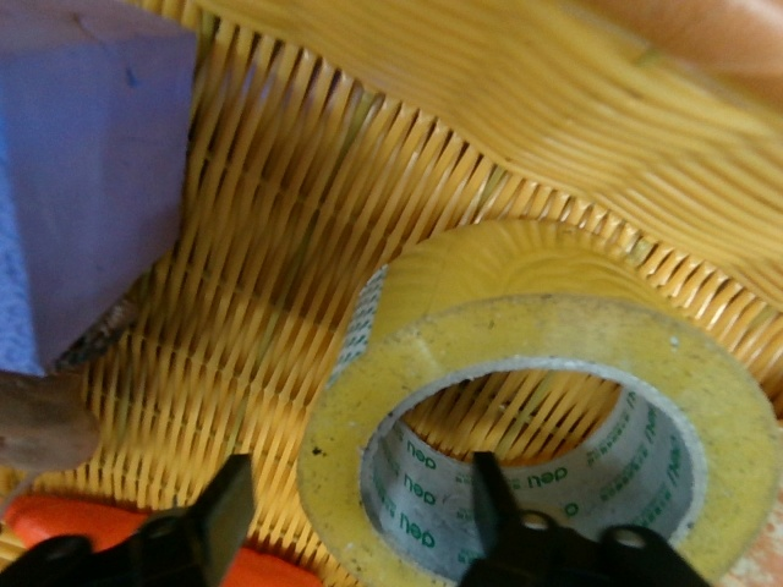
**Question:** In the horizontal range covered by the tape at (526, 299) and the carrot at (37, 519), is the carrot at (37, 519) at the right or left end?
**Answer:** Left

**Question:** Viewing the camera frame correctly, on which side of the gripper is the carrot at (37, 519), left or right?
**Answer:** Left

